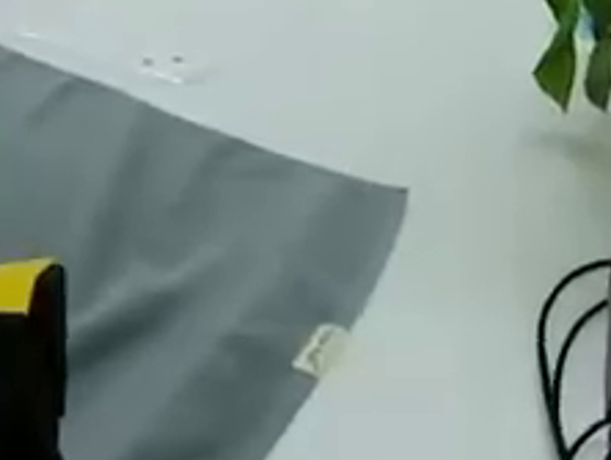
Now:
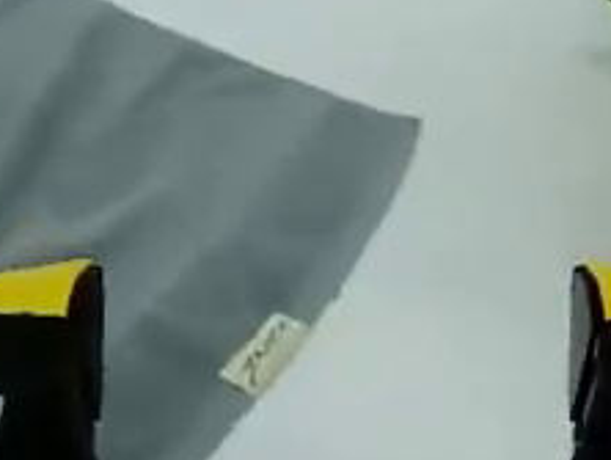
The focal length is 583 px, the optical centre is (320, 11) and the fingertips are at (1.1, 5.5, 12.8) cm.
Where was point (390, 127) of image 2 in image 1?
[384, 196]
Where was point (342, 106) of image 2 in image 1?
[346, 181]
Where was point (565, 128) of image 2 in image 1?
[513, 191]
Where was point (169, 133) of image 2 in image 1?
[214, 207]
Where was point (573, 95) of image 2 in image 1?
[522, 166]
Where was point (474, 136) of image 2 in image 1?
[447, 200]
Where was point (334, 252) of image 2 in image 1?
[354, 284]
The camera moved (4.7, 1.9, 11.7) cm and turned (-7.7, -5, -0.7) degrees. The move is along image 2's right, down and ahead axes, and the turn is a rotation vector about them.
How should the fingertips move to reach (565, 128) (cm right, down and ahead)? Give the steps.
Same point in image 1: (513, 191)
Lens distortion: too large to triangulate
Depth ≈ 32.0 cm
Right of the camera ≈ 14.6 cm
Down from the camera ≈ 6.9 cm
Offset = (right, down, depth) - fingertips = (14.6, 6.9, 32.0) - (1.1, 5.5, 12.8) = (13.5, 1.4, 19.2) cm
Between the fingers? no
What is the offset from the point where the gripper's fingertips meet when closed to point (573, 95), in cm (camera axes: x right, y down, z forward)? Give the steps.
Same point in image 1: (522, 166)
Lens distortion: too large to triangulate
Depth ≈ 34.3 cm
Right of the camera ≈ 16.1 cm
Down from the camera ≈ 5.3 cm
Offset = (right, down, depth) - fingertips = (16.1, 5.3, 34.3) - (1.1, 5.5, 12.8) = (15.0, -0.2, 21.5) cm
Between the fingers? no
